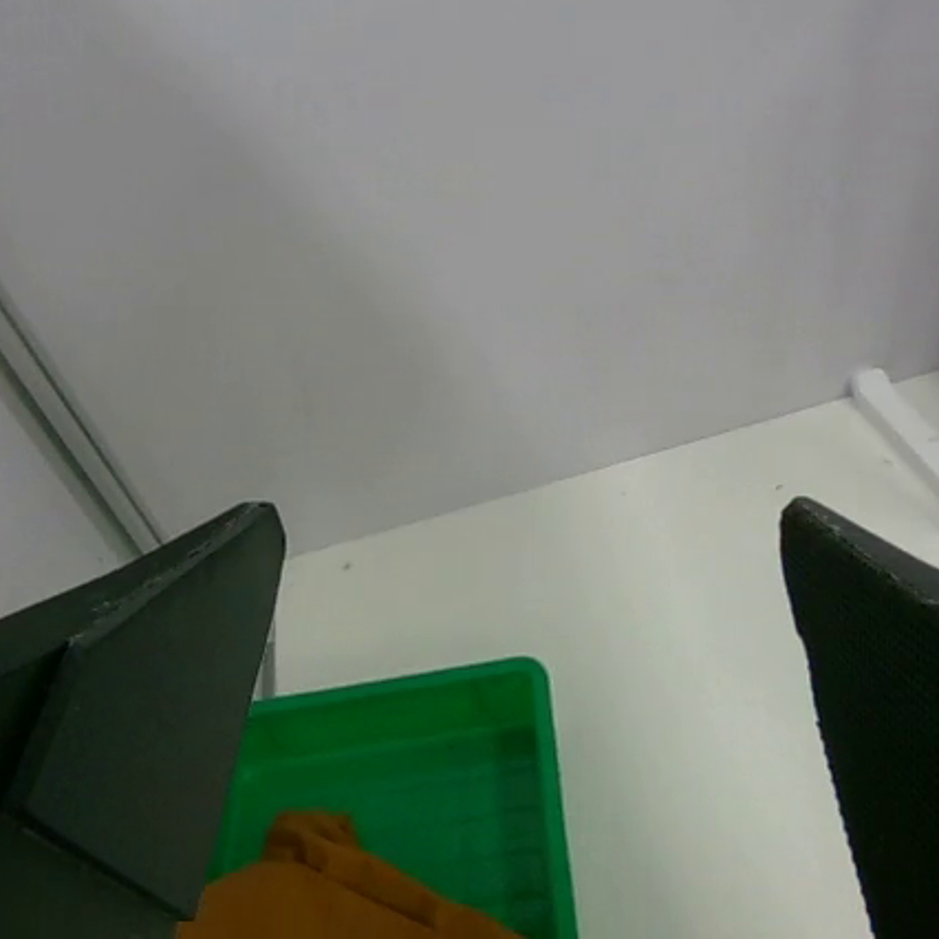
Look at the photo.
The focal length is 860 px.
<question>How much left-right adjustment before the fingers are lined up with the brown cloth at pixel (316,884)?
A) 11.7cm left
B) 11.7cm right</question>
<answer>A) 11.7cm left</answer>
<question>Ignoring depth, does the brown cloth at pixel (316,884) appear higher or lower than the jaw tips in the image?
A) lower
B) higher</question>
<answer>A) lower</answer>
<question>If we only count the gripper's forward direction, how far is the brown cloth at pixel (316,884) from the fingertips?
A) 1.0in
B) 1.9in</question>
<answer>A) 1.0in</answer>
